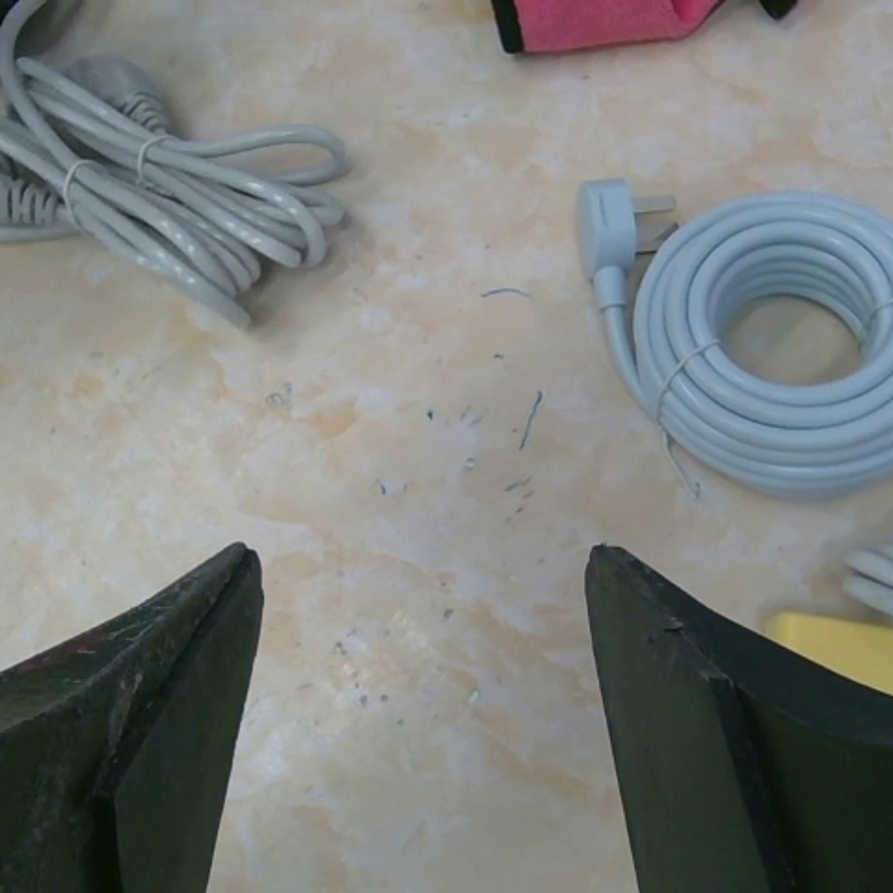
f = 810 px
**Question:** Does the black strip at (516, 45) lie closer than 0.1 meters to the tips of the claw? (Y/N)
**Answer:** N

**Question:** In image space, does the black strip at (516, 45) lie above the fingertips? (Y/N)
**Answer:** Y

